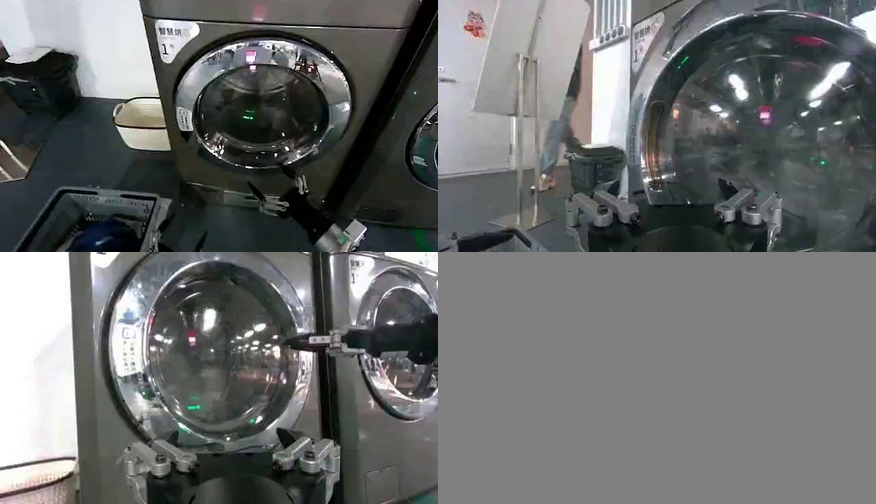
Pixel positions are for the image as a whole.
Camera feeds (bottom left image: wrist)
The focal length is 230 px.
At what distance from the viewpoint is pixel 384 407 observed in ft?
1.95

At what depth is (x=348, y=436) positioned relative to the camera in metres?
0.56

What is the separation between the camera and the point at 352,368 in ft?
1.88

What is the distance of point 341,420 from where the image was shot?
1.847ft

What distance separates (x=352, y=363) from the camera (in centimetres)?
57.4

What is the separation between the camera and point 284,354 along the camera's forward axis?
49.8 centimetres

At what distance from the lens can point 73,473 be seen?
0.63 metres
